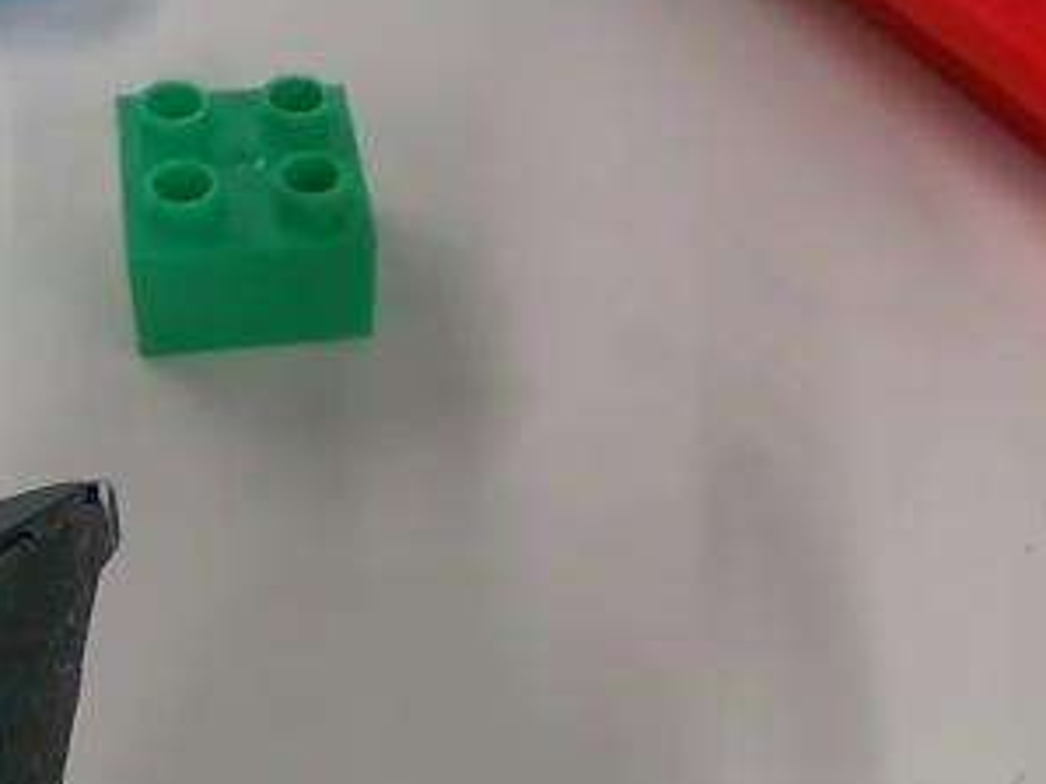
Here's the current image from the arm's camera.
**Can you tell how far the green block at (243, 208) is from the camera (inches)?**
About 7.0 in.

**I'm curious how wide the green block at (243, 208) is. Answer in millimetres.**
roughly 31 mm

